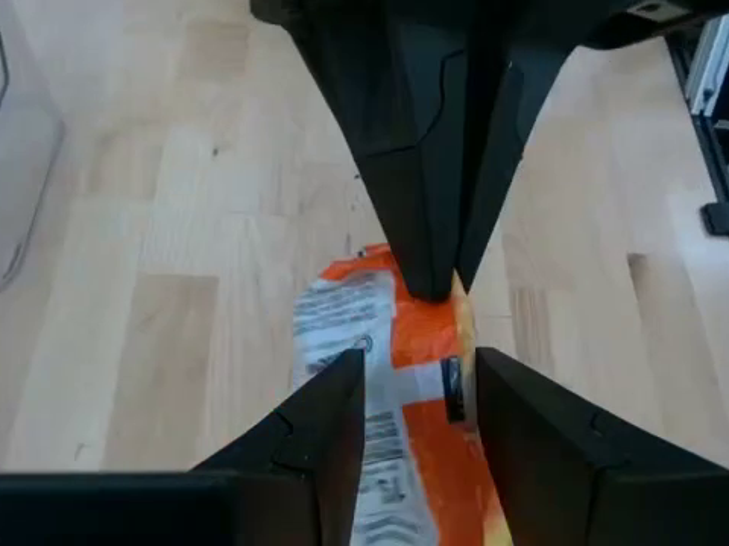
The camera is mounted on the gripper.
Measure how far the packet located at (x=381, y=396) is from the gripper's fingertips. Around 10 millimetres to the packet located at (x=381, y=396).
